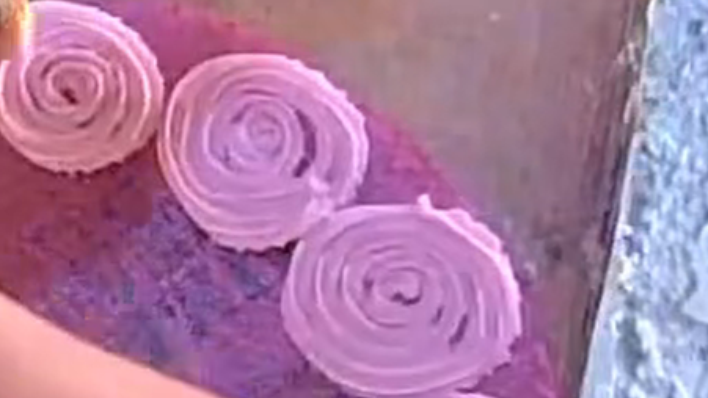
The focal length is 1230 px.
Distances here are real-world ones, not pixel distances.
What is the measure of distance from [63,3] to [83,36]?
1.7 cm

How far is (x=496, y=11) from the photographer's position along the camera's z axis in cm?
50.2

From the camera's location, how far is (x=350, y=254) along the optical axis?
0.459 m

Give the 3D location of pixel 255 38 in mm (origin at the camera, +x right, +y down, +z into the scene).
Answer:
(-40, -65, 492)

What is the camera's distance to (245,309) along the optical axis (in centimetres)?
45.9

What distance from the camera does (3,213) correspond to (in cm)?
46.6

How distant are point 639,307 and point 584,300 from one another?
3.320ft

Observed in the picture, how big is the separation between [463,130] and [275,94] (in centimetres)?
7.5

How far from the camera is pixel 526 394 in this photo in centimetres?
45.1

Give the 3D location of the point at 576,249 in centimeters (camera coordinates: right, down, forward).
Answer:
(8.3, 1.9, 46.9)

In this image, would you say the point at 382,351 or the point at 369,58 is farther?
the point at 369,58

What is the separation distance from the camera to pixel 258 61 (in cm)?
47.7

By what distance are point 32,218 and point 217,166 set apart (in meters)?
0.074

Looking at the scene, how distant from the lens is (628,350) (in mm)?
1437

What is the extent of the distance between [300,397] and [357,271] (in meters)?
0.050

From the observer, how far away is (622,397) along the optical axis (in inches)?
55.45

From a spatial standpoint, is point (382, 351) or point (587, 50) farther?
point (587, 50)

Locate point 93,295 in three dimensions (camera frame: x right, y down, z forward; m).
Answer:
(-0.098, 0.036, 0.457)

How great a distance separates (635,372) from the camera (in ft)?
4.673

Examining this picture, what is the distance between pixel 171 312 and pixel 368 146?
0.320 feet
